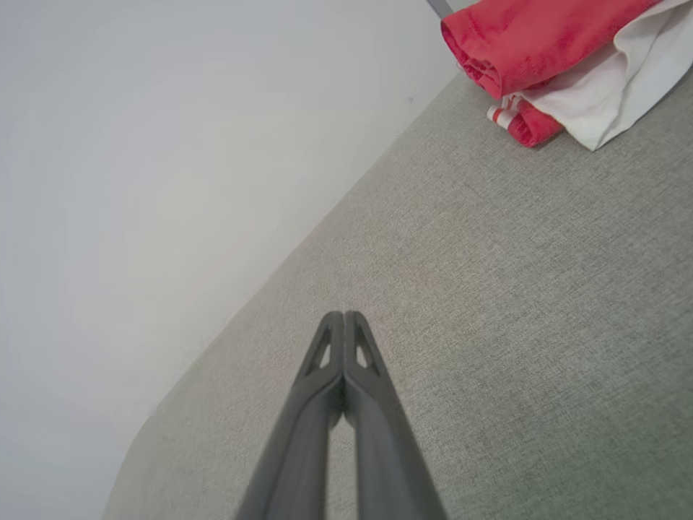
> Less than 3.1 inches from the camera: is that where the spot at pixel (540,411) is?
no
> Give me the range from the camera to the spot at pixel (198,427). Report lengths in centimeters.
Roughly 37.2 centimeters from the viewpoint.
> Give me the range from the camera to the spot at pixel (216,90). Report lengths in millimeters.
485 millimeters from the camera.
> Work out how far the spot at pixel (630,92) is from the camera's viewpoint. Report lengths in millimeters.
176 millimeters from the camera.
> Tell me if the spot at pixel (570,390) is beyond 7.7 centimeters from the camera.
yes
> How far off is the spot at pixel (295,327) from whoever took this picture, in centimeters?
The camera is 31.7 centimeters from the spot at pixel (295,327).
